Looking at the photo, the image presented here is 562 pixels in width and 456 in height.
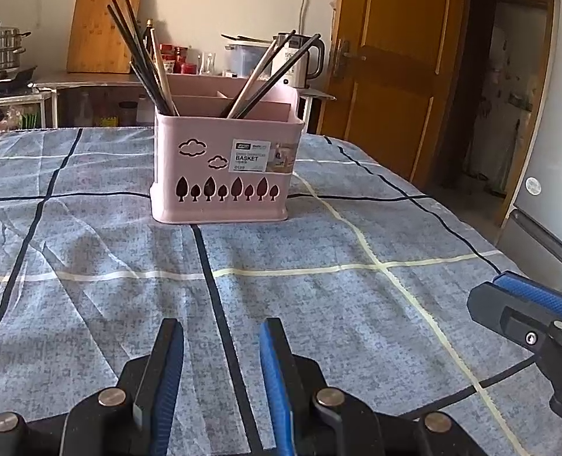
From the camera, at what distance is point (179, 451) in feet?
0.494

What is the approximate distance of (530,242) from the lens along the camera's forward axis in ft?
2.847

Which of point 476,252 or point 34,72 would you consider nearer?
point 476,252

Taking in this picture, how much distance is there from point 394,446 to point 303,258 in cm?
26.7

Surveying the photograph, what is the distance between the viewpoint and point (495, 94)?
3.052 meters

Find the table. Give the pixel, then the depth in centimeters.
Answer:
[54, 295], 22.1 centimeters

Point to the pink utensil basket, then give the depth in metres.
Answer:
[226, 160], 0.344 metres

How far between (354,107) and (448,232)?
1311 mm

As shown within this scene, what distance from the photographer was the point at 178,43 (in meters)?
1.515

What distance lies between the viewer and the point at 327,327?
25.8 centimetres

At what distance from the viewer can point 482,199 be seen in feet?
10.520

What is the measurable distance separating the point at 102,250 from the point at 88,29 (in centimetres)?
153.4

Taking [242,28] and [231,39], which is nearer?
[231,39]

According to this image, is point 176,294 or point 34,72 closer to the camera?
point 176,294

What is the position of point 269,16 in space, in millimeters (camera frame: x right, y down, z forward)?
(-22, -1071, 1600)

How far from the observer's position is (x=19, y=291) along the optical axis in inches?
8.43

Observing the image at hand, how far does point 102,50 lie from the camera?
1.341 meters

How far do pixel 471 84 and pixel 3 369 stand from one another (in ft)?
11.896

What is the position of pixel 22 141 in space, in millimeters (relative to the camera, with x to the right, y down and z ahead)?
(-440, -157, 492)
